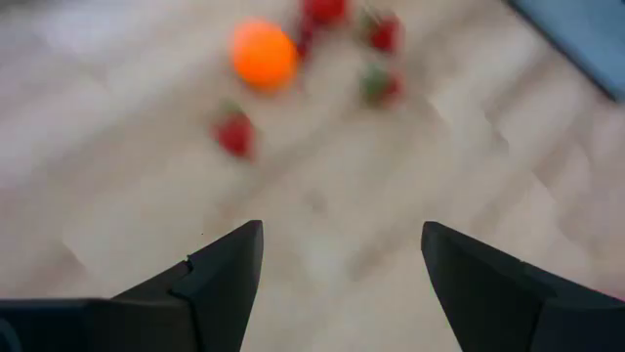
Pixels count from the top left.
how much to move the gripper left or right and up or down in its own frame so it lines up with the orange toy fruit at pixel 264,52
5.1cm left, 6.4cm up
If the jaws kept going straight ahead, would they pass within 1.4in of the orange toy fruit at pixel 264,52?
No
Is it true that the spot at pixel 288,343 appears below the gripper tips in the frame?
Yes
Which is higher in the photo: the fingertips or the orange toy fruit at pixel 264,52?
The orange toy fruit at pixel 264,52
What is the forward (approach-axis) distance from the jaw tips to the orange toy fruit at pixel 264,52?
16.9cm
